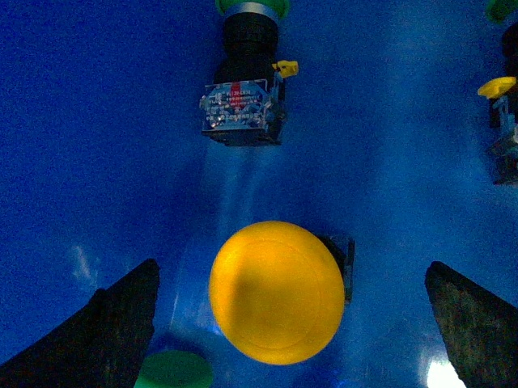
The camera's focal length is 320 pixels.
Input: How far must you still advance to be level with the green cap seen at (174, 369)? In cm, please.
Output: 1.3 cm.
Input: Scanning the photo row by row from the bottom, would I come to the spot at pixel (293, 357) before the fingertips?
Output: Yes.
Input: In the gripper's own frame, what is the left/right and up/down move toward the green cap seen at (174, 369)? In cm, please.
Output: 4.9 cm to the left, then 7.6 cm down.
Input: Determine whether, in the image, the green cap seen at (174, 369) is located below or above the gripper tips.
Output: Below.
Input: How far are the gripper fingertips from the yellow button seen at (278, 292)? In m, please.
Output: 0.015 m.
